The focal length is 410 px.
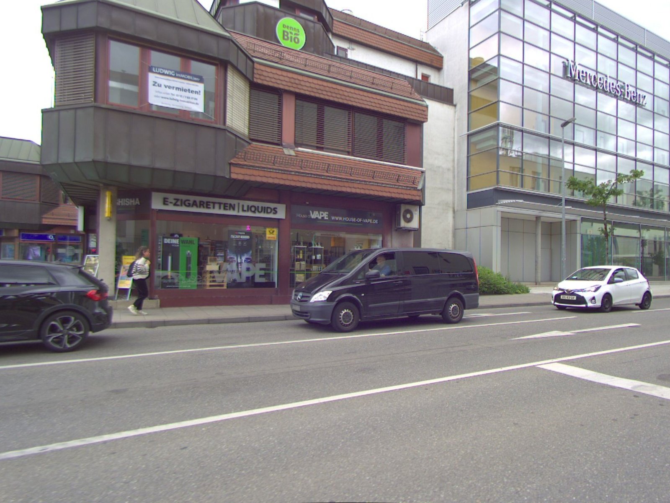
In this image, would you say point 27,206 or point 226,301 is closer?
point 226,301

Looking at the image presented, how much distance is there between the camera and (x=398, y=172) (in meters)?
15.5

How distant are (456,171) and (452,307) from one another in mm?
16298

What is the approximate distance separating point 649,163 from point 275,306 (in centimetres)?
3191

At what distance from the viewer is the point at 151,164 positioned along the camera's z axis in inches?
432

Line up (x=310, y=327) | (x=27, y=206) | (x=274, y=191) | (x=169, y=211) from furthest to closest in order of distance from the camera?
1. (x=27, y=206)
2. (x=274, y=191)
3. (x=169, y=211)
4. (x=310, y=327)

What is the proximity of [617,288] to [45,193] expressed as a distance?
110 ft

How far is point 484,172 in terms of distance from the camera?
26712mm

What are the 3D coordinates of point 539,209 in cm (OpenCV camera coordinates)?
(1231, -244, 2437)

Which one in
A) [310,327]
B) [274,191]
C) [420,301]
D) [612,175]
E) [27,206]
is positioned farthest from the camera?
[27,206]

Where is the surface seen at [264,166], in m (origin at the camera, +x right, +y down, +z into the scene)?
(-2.11, -2.43, 12.44)

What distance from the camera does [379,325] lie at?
9.78m

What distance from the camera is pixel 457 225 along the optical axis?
24.8 m

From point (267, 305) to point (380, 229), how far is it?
5.39m

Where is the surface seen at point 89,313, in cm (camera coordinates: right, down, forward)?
(-413, 100, 714)

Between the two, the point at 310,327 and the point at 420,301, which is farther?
the point at 420,301

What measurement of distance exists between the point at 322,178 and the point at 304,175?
0.64 metres

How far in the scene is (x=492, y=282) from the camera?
19223mm

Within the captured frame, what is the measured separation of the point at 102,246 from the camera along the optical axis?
11.6 m

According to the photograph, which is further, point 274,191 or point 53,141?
point 274,191

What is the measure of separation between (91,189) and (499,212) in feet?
68.0

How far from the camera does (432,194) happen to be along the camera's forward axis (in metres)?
24.7

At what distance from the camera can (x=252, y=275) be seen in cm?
1341
